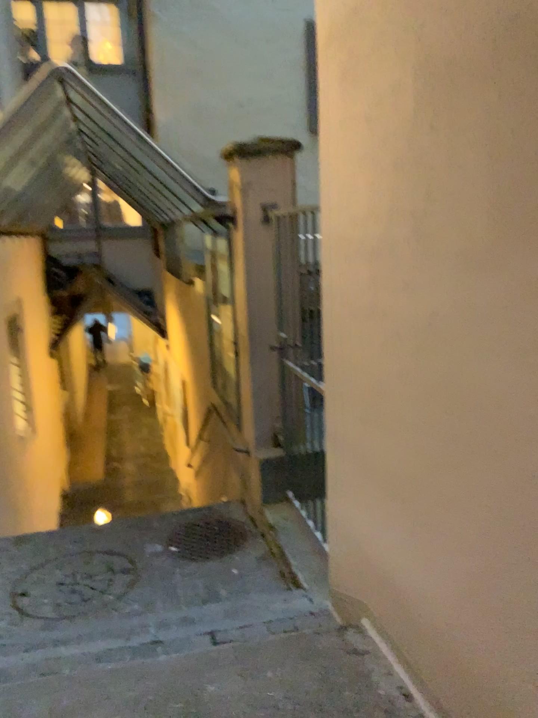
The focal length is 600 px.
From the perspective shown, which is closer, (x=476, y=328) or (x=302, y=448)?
(x=476, y=328)

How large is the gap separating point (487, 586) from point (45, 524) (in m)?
3.41

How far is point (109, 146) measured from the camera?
407 centimetres

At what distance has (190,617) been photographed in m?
2.58

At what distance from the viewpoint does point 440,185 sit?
4.48ft

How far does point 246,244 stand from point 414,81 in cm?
221

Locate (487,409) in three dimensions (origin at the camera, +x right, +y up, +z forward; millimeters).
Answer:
(448, -119, 1217)

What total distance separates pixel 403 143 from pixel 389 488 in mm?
980

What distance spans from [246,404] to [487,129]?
2.70m

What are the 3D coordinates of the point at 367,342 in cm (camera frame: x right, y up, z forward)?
(31, 3, 187)

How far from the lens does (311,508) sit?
3.51 metres

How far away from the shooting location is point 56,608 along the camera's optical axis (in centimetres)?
289

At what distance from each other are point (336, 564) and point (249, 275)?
1857mm

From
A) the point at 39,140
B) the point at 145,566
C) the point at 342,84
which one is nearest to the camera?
the point at 342,84

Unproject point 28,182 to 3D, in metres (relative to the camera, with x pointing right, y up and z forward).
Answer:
(-1.60, 1.13, 3.99)

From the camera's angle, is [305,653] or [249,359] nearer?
[305,653]

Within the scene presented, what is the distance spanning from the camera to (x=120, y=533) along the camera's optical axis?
12.6 ft

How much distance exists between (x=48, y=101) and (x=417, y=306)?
290 cm

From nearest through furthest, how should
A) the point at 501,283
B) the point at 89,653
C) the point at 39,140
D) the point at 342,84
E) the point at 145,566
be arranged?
the point at 501,283
the point at 342,84
the point at 89,653
the point at 145,566
the point at 39,140

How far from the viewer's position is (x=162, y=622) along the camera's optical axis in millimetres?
2555

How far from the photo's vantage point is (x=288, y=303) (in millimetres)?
3471

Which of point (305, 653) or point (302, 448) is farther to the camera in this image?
point (302, 448)

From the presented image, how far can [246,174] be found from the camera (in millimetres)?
3523
